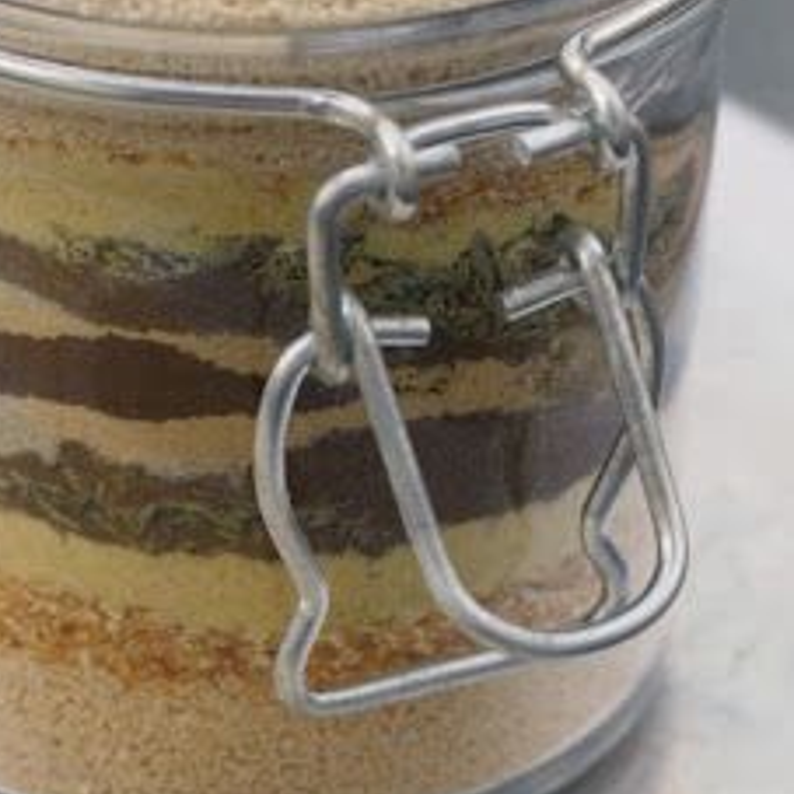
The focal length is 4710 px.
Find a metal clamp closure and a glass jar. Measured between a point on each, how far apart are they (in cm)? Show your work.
Metal clamp closure: pixel (383, 337), depth: about 40.7 cm
Glass jar: pixel (246, 288), depth: about 41.3 cm
Difference in the image plane: about 1.2 cm
Depth difference = 41.3 - 40.7 = 0.6 cm
Distance = sqrt(difference in the image plane^2 + depth difference^2) = sqrt(1.2^2 + 0.6^2) = 1.3 cm
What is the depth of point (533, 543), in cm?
43.6
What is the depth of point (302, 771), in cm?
44.3
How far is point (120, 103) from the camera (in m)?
0.405
